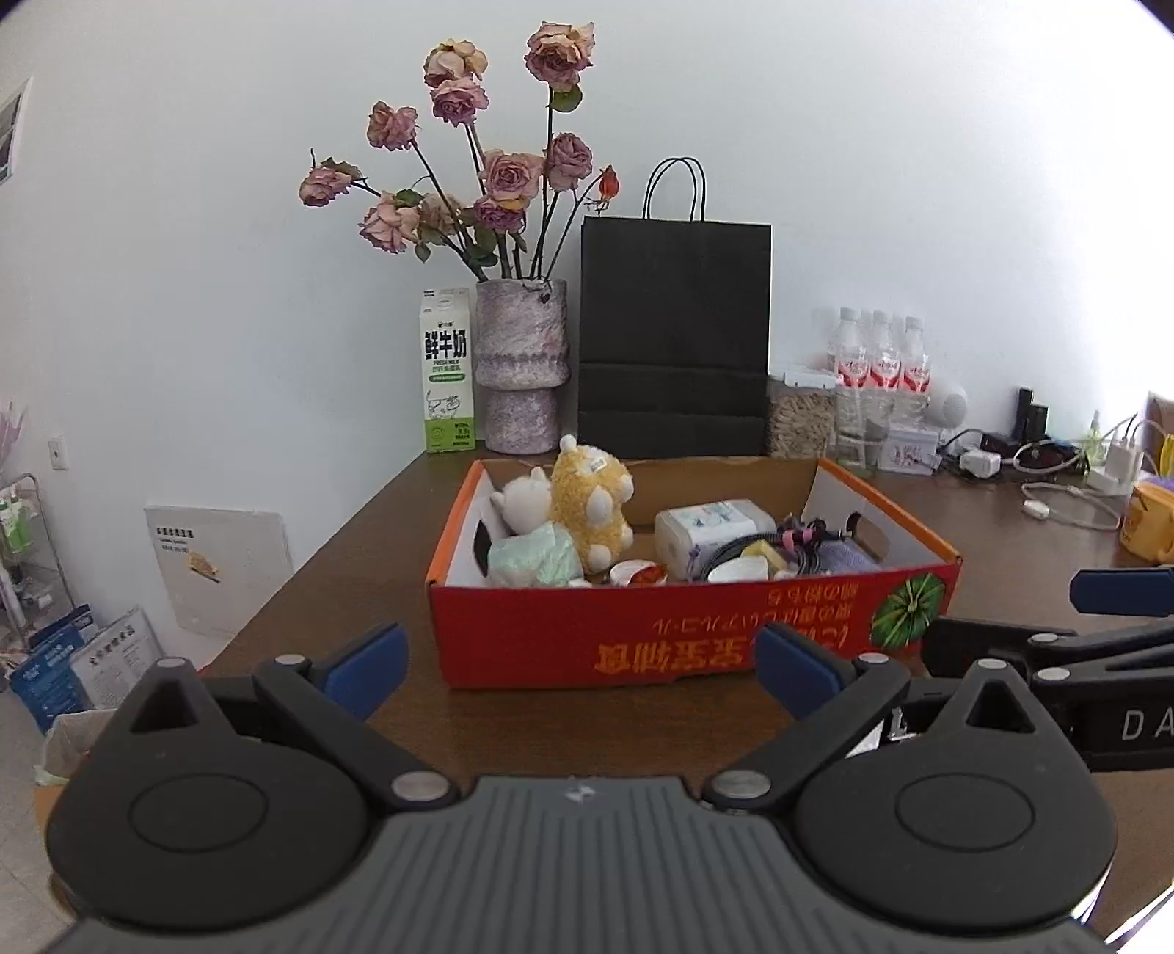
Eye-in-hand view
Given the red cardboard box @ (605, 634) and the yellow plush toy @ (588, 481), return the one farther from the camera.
I'd go with the yellow plush toy.
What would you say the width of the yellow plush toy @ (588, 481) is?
That'd be about 5.2 centimetres.
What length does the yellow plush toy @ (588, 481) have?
That's around 9.5 centimetres.
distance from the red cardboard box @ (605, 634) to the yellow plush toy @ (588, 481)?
About 12.7 centimetres apart.
